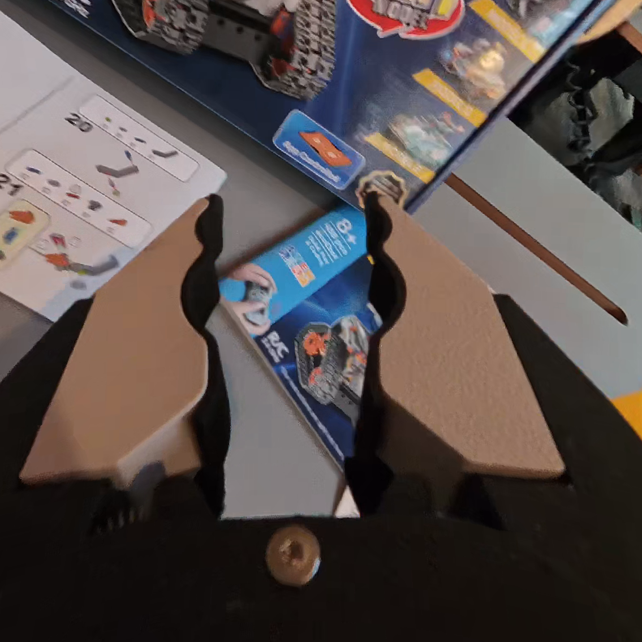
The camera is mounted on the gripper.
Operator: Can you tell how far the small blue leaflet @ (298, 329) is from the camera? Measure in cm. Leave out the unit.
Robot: 25.8
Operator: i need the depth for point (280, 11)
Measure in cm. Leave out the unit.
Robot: 20.9
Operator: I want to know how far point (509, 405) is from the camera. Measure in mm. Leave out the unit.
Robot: 76
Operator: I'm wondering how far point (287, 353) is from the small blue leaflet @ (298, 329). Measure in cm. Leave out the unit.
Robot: 1.6
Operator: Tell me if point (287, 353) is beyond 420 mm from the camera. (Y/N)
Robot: N.
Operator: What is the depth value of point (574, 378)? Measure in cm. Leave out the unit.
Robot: 8.1
